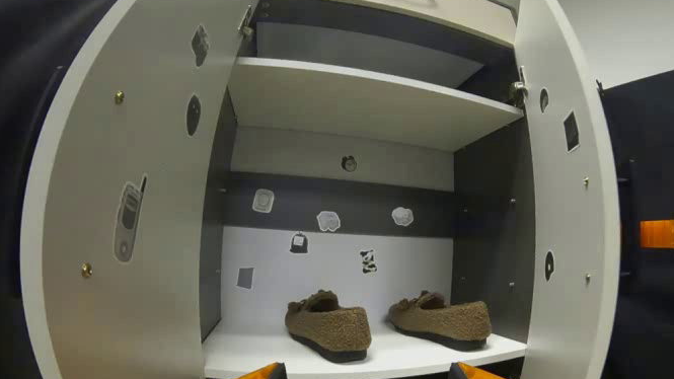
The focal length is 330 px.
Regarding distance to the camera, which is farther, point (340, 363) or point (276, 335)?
point (276, 335)

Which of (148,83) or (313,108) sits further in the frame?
(313,108)

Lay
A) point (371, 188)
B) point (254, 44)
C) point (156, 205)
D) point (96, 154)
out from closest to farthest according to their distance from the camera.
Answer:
point (96, 154)
point (156, 205)
point (254, 44)
point (371, 188)

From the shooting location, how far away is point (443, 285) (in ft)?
2.13

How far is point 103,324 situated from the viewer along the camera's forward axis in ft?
0.40

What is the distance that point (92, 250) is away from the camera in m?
0.12

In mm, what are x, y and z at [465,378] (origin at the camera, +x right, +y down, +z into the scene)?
(53, 90, 107)

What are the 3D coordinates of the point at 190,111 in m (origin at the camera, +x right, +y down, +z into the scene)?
(-0.132, -0.081, 0.263)

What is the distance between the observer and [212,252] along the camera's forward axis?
49.3 centimetres

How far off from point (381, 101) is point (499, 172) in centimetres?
25.1

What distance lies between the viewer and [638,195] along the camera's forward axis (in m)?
0.68

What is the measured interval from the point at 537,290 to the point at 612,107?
3.123ft

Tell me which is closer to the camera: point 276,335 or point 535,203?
point 535,203

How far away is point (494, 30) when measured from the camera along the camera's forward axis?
0.49 metres

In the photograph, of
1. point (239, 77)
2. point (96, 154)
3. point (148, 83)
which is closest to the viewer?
point (96, 154)

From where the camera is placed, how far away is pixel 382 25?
51.8cm

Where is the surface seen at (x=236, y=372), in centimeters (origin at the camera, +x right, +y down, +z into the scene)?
(-12.1, 22.9, 30.0)

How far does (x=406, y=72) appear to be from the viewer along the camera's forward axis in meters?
0.66

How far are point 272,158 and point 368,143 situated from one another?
0.20 metres

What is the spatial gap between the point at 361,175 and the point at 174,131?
18.33 inches

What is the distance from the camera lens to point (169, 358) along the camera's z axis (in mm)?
204

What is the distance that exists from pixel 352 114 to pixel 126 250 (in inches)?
18.76

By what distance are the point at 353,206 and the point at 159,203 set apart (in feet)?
1.52
